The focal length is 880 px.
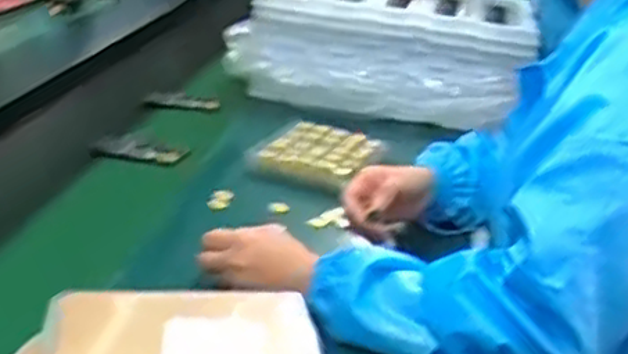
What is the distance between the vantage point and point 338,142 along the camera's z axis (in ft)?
3.891

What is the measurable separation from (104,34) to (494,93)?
3.930 feet

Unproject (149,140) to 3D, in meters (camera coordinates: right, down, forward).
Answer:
(-0.233, -0.051, 1.241)

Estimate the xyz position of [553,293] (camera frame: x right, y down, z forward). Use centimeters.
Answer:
(18.8, 9.1, 68.7)

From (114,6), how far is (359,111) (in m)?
1.037

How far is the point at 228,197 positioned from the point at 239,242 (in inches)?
10.06

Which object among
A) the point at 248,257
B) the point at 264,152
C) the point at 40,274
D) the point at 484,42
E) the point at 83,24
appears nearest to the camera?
the point at 248,257

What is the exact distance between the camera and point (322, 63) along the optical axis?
1.351 metres

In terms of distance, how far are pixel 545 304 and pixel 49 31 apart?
5.049ft

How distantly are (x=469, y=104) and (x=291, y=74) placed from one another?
0.282m

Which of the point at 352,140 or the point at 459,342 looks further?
the point at 352,140

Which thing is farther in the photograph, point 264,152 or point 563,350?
point 264,152

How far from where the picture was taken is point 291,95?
1349 mm

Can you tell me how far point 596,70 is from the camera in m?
0.763

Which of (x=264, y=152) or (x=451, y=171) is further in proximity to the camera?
(x=264, y=152)

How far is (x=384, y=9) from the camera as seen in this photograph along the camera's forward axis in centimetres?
133.1

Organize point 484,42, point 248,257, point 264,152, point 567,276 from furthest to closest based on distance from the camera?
point 484,42
point 264,152
point 248,257
point 567,276

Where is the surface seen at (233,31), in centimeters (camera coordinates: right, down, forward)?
(-13.2, -23.9, 143.3)

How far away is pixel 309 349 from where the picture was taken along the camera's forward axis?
0.467 metres

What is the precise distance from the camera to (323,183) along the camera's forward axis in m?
1.080

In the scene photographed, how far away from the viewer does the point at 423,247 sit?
40.36 inches

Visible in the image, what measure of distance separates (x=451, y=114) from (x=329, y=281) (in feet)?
2.197

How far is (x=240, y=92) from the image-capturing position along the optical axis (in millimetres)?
1430
